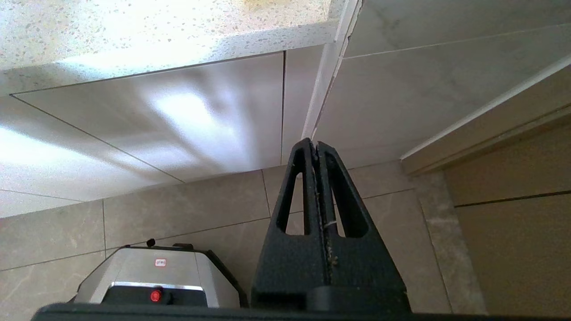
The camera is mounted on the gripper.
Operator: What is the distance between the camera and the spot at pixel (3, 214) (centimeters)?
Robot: Roughly 118.4 cm from the viewpoint.
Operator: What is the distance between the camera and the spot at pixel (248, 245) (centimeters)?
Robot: Roughly 127.3 cm from the viewpoint.
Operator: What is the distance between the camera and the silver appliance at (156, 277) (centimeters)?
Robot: Roughly 89.2 cm from the viewpoint.
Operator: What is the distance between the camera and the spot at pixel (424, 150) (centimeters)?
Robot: Roughly 116.1 cm from the viewpoint.
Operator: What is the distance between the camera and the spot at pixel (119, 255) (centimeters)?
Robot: Roughly 92.1 cm from the viewpoint.
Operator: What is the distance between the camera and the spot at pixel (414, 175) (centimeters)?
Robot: Roughly 138.0 cm from the viewpoint.
